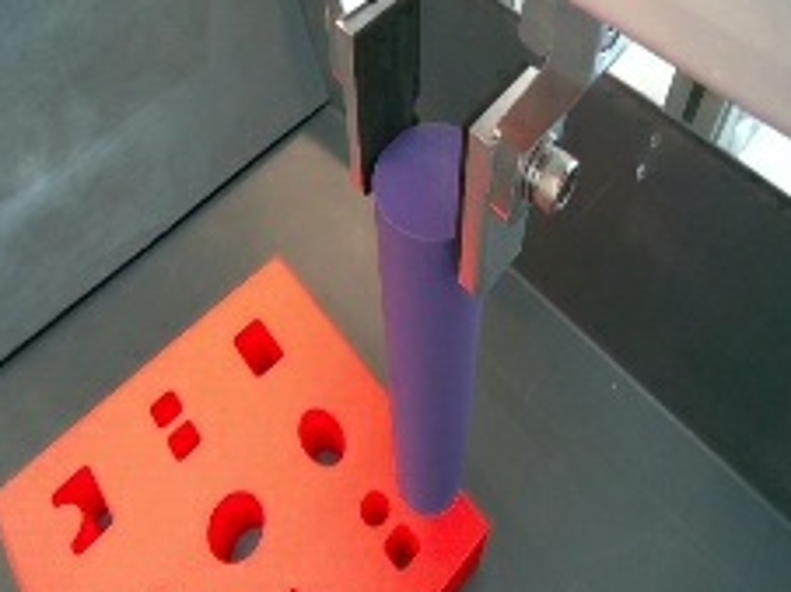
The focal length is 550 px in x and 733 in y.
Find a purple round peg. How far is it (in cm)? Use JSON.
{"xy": [432, 320], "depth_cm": 15.8}
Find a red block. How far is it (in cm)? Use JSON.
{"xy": [180, 555], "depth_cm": 33.6}
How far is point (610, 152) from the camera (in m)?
0.361
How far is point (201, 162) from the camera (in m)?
0.532
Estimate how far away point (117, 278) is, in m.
0.493
